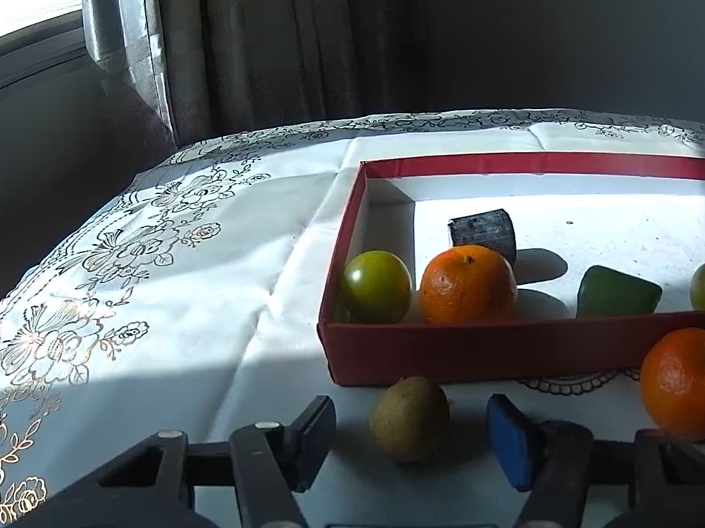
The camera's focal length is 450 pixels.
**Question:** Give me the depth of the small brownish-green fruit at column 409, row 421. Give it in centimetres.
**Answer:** roughly 14.2 centimetres

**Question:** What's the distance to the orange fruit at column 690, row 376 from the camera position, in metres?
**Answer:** roughly 0.136 metres

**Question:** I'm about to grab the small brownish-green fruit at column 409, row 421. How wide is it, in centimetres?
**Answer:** roughly 2.9 centimetres

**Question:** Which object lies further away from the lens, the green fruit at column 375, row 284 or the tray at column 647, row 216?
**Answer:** the tray

